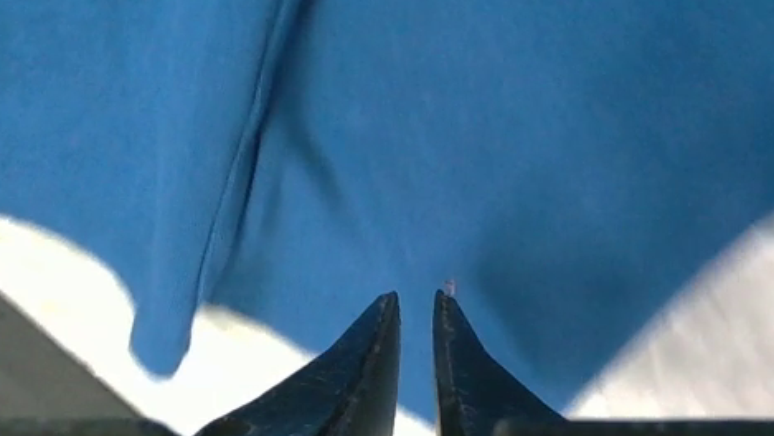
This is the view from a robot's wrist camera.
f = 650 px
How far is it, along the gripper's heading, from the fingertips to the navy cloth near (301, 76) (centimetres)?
4.9
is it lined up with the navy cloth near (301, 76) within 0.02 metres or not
No.
